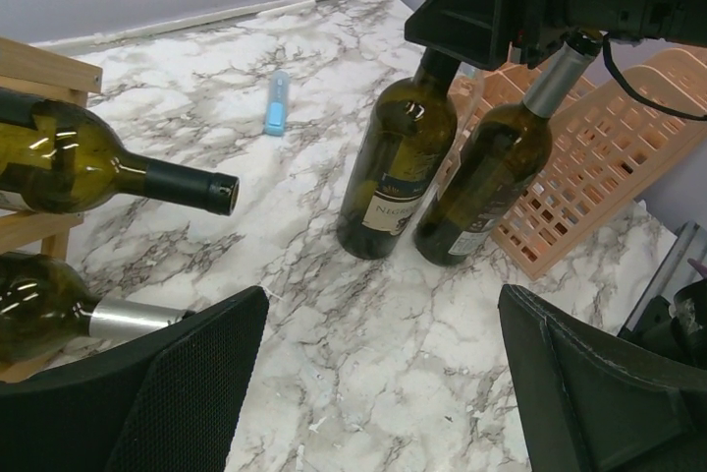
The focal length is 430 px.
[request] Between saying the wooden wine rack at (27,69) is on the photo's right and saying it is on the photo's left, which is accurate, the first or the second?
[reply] the second
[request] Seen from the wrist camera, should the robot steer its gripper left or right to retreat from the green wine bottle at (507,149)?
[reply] left
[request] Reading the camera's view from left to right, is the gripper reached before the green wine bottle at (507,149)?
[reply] yes
